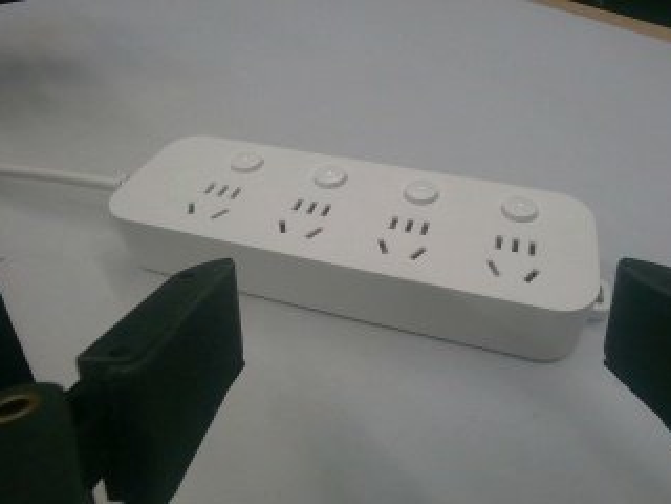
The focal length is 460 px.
- longest side of the power strip: 7.9 inches
